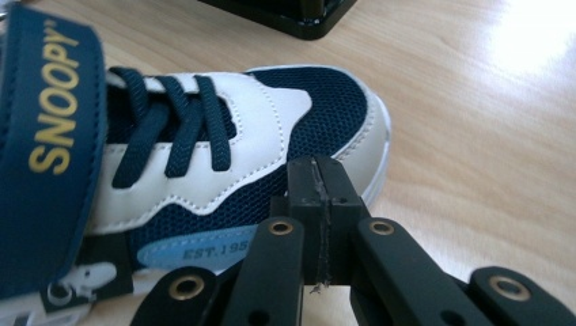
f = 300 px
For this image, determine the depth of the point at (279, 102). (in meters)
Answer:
0.112 meters
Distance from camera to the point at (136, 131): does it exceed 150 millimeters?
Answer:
no
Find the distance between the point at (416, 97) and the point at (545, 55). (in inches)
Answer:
3.4 inches
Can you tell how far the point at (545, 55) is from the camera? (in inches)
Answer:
7.0 inches
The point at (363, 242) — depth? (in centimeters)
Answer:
6.3 centimeters
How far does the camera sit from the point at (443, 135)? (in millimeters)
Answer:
158 millimeters
